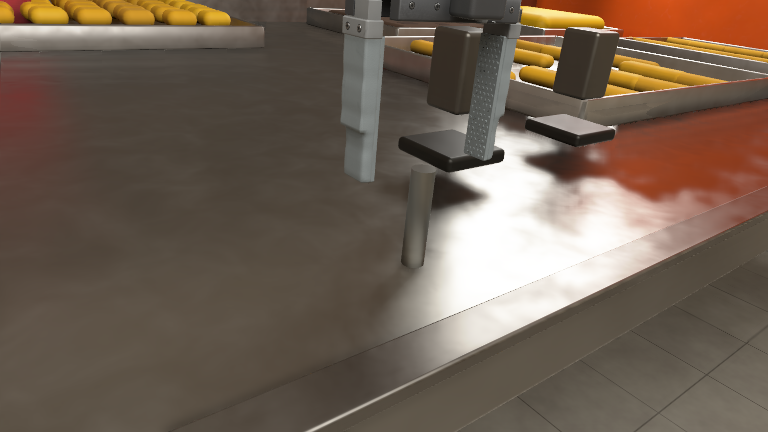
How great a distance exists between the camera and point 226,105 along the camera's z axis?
86.9 centimetres

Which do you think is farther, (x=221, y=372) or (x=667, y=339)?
(x=667, y=339)

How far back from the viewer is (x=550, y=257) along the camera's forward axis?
1.599ft

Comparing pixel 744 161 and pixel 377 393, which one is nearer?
pixel 377 393

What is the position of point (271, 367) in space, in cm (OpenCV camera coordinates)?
(-6.9, 9.2, 32.7)

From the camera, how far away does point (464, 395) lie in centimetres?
39.8

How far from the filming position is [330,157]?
68.3 centimetres

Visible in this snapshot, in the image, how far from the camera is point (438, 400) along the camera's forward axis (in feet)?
1.240

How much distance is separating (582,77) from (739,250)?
0.974ft

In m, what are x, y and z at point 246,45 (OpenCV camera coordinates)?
(-0.356, -0.442, 1.392)

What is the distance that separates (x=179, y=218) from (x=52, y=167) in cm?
19.6

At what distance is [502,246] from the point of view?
1.637 ft

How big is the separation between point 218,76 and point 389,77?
368mm

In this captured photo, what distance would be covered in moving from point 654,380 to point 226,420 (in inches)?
66.27

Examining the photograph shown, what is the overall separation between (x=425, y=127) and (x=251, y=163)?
1.036 ft

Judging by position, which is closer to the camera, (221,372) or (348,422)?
(348,422)

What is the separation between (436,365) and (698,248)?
1.112 feet

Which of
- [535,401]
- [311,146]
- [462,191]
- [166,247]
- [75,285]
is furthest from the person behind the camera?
[535,401]

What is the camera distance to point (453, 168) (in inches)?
23.55

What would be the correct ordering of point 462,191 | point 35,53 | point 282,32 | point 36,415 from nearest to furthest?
1. point 36,415
2. point 462,191
3. point 35,53
4. point 282,32

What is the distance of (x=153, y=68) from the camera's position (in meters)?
1.077

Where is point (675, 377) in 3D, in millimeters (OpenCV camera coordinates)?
(901, 499, 1660)

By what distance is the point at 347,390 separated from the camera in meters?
0.304
